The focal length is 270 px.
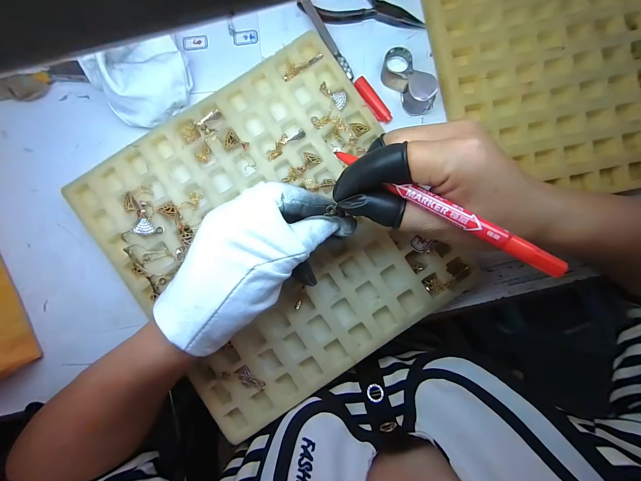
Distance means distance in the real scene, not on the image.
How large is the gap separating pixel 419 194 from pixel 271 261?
9.1cm

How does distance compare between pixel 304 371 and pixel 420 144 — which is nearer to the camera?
pixel 420 144

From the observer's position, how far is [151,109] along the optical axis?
23.3 cm

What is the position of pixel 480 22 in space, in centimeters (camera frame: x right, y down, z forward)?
(14.0, -19.0, 24.0)

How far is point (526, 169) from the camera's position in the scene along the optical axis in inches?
9.40

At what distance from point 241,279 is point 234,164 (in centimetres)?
12.8

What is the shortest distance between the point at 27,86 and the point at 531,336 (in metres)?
1.236

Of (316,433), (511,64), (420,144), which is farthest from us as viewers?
(511,64)

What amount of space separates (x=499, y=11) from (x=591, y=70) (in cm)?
9.4

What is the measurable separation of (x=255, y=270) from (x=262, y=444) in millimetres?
165

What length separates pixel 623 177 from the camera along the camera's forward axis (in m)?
0.237

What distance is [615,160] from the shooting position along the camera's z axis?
231 mm

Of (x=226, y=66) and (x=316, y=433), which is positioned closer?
(x=316, y=433)

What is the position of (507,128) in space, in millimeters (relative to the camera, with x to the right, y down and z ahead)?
(161, -96, 235)

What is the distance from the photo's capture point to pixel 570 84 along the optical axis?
237 millimetres

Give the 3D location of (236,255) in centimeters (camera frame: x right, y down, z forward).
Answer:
(-4.7, 0.8, 15.2)

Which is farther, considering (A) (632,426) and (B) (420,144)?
(A) (632,426)

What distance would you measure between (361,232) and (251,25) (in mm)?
218

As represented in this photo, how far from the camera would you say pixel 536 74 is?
0.777 feet

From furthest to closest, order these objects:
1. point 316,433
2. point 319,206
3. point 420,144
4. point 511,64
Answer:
1. point 511,64
2. point 316,433
3. point 319,206
4. point 420,144

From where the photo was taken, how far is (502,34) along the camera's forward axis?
0.240m

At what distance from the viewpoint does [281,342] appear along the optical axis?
0.766ft

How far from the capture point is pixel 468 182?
134 millimetres
